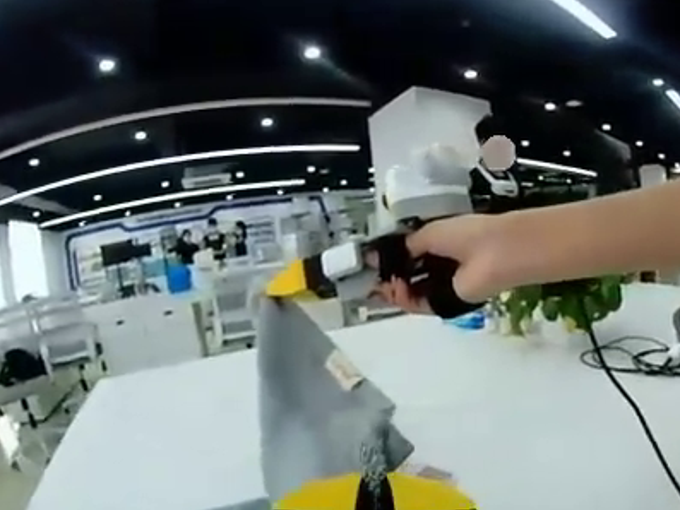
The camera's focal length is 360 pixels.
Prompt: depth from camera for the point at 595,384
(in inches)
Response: 21.8 inches

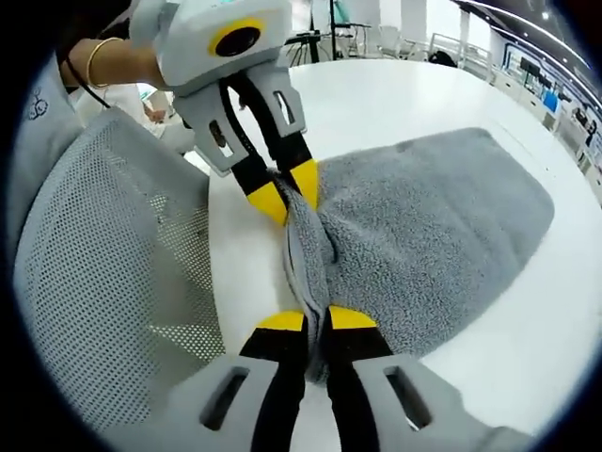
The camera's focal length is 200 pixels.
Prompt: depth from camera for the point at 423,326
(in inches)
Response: 3.9 inches

